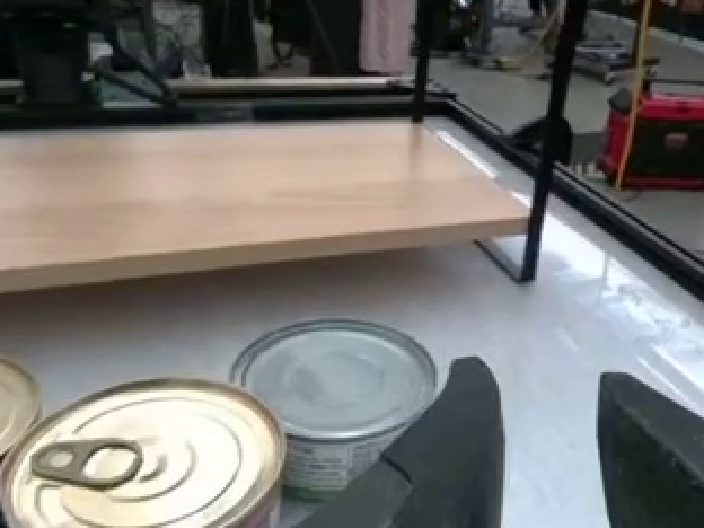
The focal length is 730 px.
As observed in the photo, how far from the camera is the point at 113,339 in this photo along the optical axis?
0.39 metres

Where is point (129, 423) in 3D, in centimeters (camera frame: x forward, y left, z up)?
(26.7, 7.5, -5.5)

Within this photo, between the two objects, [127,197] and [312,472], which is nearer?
[312,472]

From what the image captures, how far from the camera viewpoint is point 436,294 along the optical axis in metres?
0.44

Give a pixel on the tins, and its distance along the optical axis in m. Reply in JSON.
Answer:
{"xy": [141, 459], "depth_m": 0.248}

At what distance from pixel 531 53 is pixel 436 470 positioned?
5036 mm

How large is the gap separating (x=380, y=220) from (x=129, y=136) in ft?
0.74

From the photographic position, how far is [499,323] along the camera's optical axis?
0.41 meters

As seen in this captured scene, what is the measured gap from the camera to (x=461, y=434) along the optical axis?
0.08m

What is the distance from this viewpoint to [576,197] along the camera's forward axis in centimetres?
56.5

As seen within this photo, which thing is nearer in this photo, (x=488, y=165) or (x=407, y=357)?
(x=407, y=357)

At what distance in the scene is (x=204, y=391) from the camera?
0.937 feet

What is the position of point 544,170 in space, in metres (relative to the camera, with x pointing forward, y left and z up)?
(0.445, -0.122, 0.059)

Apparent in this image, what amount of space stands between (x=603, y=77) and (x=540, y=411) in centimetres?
461.4

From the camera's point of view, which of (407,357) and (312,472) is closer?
(312,472)

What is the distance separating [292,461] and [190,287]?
176 mm

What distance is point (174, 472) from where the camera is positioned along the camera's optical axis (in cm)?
24.2

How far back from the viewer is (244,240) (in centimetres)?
40.2
